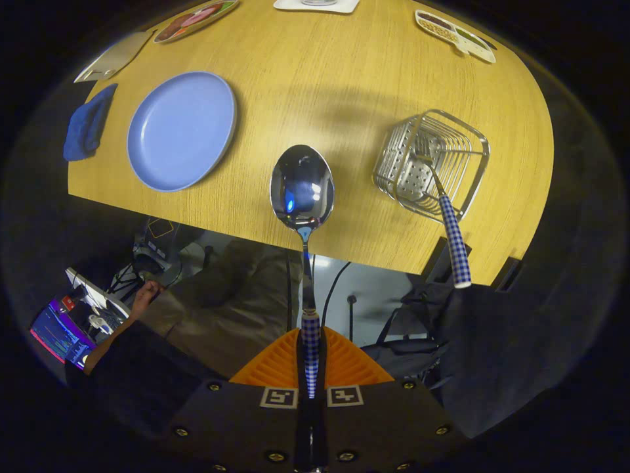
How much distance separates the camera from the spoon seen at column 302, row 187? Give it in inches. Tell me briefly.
About 6.1 in.
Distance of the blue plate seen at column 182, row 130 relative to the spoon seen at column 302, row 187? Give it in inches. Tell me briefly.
Straight line: 9.3 in.
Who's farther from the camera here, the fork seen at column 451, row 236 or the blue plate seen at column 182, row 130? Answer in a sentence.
The blue plate is more distant.
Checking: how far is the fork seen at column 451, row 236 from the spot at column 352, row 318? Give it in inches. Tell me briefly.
Somewhere around 54.3 in.
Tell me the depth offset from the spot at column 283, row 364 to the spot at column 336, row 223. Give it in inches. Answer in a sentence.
The gap is 7.7 in.
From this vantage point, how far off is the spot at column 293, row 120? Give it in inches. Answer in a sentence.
The spot at column 293, row 120 sits about 9.0 in away.
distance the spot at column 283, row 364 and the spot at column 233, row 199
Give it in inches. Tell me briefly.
Roughly 9.9 in in a straight line.
